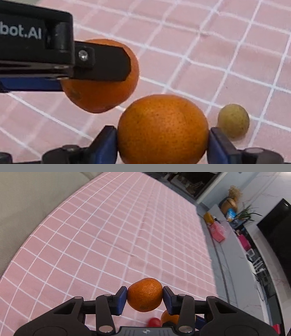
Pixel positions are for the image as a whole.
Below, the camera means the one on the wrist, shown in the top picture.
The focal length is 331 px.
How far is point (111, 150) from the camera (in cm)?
12.4
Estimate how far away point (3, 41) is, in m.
0.09
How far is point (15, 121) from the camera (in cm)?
30.5
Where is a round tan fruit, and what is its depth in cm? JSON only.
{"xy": [233, 121], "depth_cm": 25.5}
